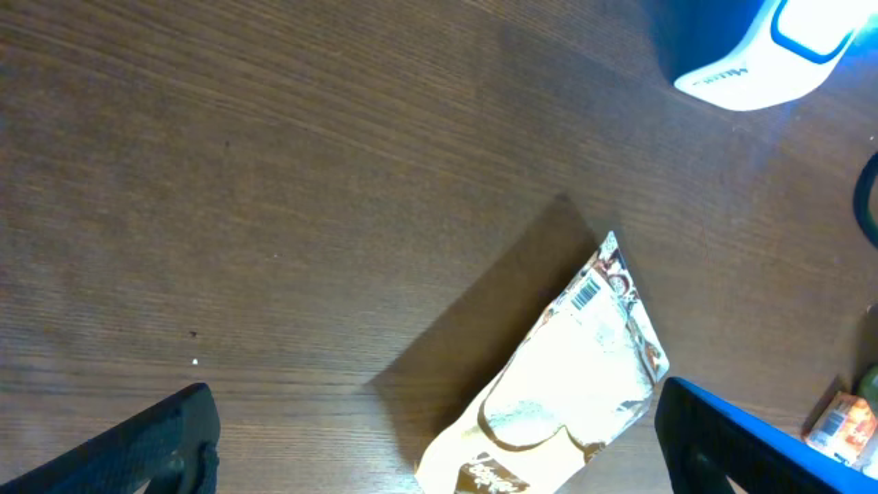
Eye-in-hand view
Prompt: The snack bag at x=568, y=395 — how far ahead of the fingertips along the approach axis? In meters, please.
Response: 0.171 m

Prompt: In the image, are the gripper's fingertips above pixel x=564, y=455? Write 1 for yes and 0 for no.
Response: 1

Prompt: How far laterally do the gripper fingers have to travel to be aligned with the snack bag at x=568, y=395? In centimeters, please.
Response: right by 9.3 cm

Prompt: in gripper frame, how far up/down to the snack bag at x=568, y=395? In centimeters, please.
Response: down by 16.6 cm

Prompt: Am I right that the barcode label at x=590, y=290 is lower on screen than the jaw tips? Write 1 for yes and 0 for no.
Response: 0

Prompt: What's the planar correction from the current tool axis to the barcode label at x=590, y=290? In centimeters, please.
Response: right by 10.9 cm / down by 9.7 cm

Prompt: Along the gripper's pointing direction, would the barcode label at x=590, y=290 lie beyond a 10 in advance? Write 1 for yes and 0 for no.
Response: 0

